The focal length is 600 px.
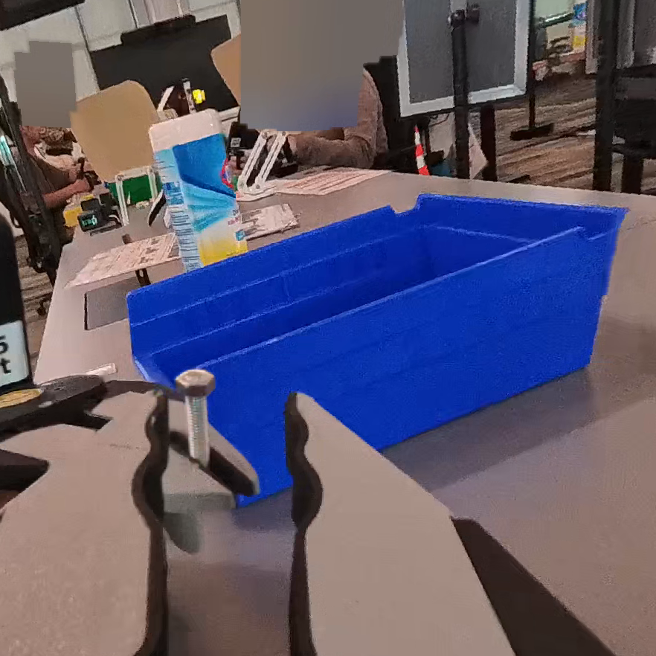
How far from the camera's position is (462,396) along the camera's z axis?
1.324ft

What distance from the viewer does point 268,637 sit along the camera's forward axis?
0.254m

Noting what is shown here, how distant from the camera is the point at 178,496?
0.162 m

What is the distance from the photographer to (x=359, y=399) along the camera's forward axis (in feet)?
1.191

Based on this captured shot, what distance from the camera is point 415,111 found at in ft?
4.680

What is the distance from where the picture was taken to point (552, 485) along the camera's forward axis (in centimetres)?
33.3

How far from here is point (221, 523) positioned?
1.118 feet

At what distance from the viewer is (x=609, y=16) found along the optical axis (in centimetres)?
106.8

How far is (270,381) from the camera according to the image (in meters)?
0.327
